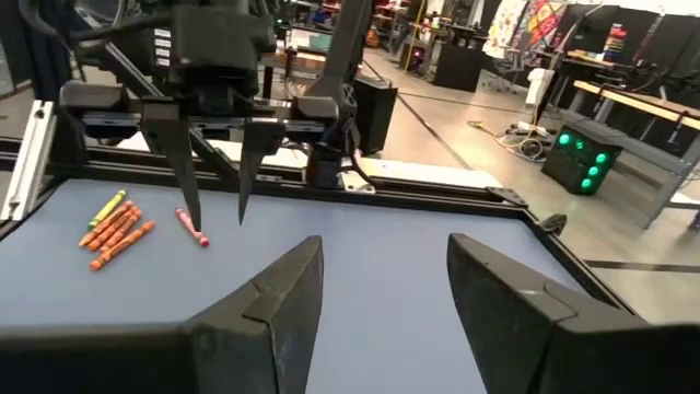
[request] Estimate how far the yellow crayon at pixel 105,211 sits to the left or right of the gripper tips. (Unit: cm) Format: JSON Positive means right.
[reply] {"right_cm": -30.6}
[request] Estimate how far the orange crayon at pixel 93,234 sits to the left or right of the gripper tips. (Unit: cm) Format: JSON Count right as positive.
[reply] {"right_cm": -29.6}
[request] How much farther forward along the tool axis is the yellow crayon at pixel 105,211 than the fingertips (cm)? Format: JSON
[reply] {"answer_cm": 29.8}
